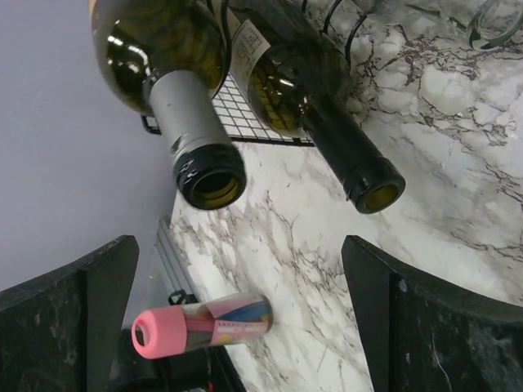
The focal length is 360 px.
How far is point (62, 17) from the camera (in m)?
0.461
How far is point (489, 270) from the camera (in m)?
0.191
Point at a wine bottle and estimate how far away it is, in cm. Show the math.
Pixel: (288, 65)
Edges: (266, 123), (349, 73)
Size in pixels = √((349 - 266)² + (123 - 73)²) = 97 px
Actual size ≈ 6.6 cm
Distance = focal length · actual size / size in pixels = 360 · 6.6 / 97 = 24.5 cm
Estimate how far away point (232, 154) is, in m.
0.139
